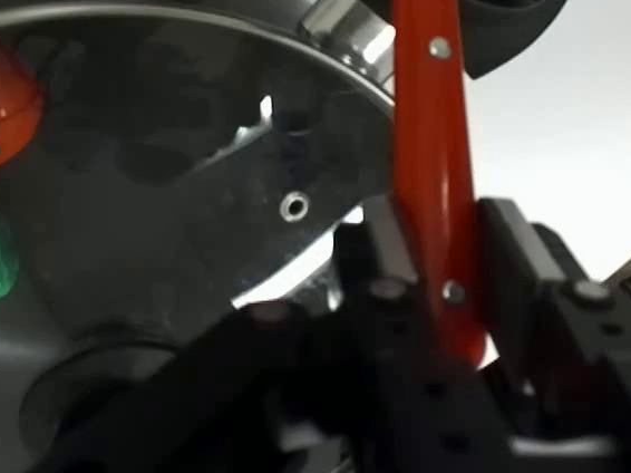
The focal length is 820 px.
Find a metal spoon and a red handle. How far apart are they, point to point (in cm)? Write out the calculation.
Metal spoon: at (427, 8), depth ~ 18.0 cm
Red handle: at (433, 181), depth ~ 16.6 cm
Difference in the image plane ~ 3.8 cm
Depth difference = 18.0 - 16.6 = 1.4 cm
Total distance = sqrt(difference in the image plane**2 + depth difference**2) = sqrt(3.8**2 + 1.4**2) = 4.0 cm
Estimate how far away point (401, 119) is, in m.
0.174
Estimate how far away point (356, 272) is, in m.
0.144
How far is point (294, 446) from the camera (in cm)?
12.1
